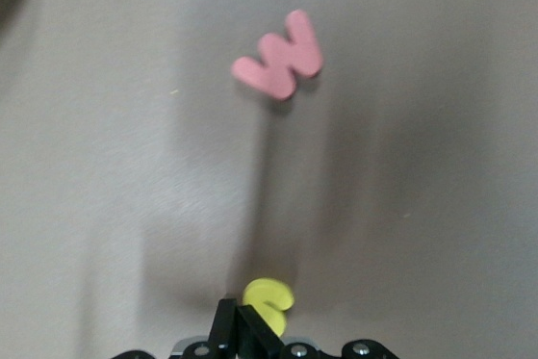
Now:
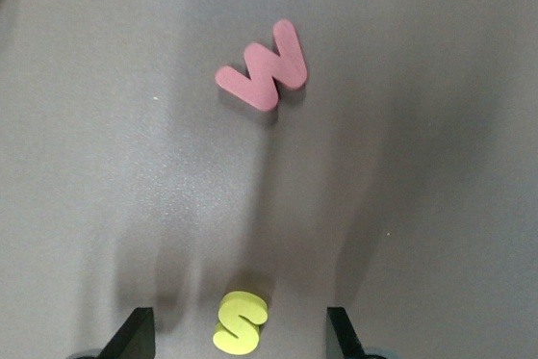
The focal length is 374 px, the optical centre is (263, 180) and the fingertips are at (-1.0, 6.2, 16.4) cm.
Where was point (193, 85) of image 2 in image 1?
[211, 77]
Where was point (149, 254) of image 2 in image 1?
[170, 246]
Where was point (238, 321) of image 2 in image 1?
[263, 308]
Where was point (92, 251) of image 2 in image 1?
[115, 246]
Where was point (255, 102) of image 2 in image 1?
[273, 90]
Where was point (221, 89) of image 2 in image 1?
[239, 79]
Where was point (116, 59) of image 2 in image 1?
[136, 56]
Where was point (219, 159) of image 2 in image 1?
[239, 148]
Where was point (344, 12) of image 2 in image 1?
[352, 2]
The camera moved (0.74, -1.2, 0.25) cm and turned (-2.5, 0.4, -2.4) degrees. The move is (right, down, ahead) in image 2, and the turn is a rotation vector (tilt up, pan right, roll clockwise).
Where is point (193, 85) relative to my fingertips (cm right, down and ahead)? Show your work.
In image 1: (211, 77)
Lens distortion: small
Without the rotation = (211, 77) rotated by (2.5, -0.4, 2.4) degrees = (212, 57)
Parallax in y = 57 - 85 = -28 px
Pixels from centre = 57 - 180 = -123 px
Depth = (focal length * move down - pixels from centre * move ahead) / parallax = (374 * (-1.2) - (-123) * 0.25) / (-28) = (-448.8 - (-30.75)) / (-28) = -418.05 / (-28) = 14.9 cm
Right of the camera = (x - centre x) * depth / focal length = (193 - 263) * 14.9 / 374 = -2.8 cm
Down from the camera = (y - centre y) * depth / focal length = (85 - 180) * 14.9 / 374 = -3.8 cm
Offset = (right, down, depth) - fingertips = (-2.8, -3.8, 14.9) - (-1.0, 6.2, 16.4) = (-1.8, -10.0, -1.5) cm
Is that point where the fingertips would close? no
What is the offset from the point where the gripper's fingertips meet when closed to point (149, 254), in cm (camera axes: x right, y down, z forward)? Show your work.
In image 1: (170, 246)
Lens distortion: small
Without the rotation = (170, 246) rotated by (2.5, -0.4, 2.4) degrees = (166, 225)
Parallax in y = 225 - 254 = -29 px
Pixels from centre = 225 - 180 = 45 px
Depth = (focal length * move down - pixels from centre * move ahead) / parallax = (374 * (-1.2) - 45 * 0.25) / (-29) = (-448.8 - 11.25) / (-29) = -460.05 / (-29) = 15.9 cm
Right of the camera = (x - centre x) * depth / focal length = (149 - 263) * 15.9 / 374 = -4.8 cm
Down from the camera = (y - centre y) * depth / focal length = (254 - 180) * 15.9 / 374 = 3.1 cm
Offset = (right, down, depth) - fingertips = (-4.8, 3.1, 15.9) - (-1.0, 6.2, 16.4) = (-3.8, -3.1, -0.5) cm
Is that point where the fingertips would close? no
